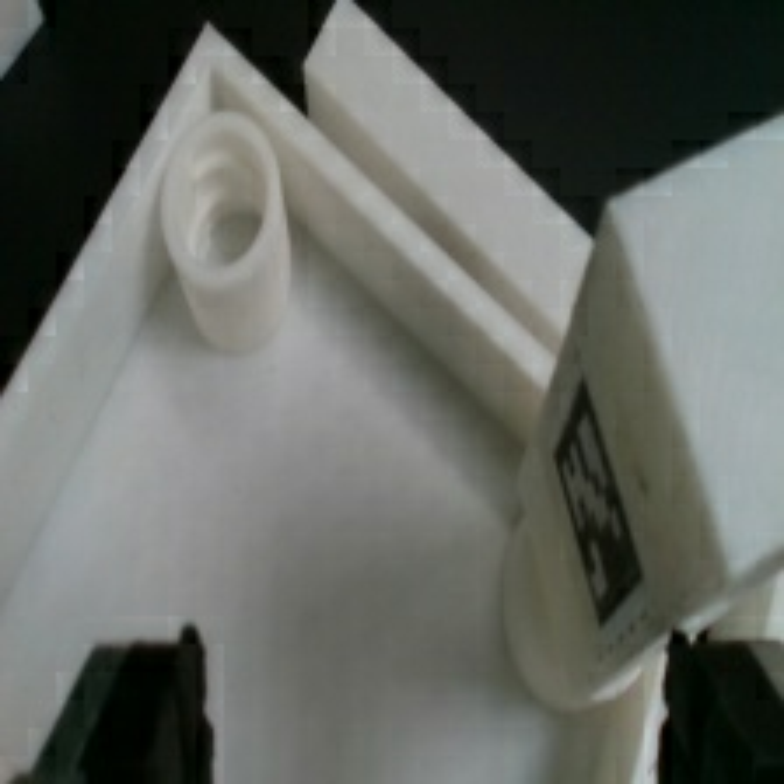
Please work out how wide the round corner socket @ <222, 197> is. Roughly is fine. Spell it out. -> thirty-two millimetres
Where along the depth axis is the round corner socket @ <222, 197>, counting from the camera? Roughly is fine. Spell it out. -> one hundred sixty-nine millimetres
